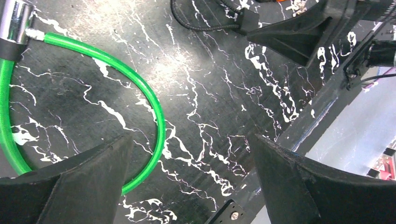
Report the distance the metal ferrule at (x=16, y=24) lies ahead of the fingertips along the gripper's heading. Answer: 4.1 inches
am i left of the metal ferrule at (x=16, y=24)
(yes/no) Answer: No
